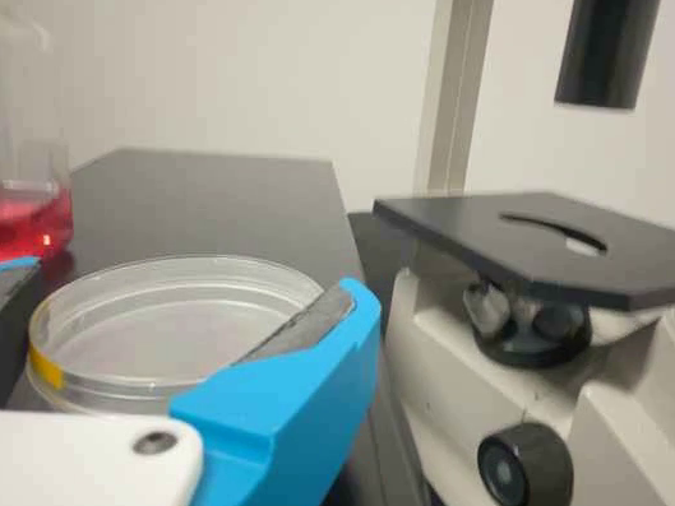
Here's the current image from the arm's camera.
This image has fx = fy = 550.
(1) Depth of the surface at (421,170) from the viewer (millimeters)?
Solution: 462 millimeters
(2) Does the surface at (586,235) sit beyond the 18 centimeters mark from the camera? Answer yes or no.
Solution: yes
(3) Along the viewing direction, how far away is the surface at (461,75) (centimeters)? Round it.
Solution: 44 centimeters
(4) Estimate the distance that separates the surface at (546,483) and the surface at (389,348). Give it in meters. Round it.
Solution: 0.19 meters
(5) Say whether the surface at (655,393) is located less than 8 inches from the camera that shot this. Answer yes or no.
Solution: no
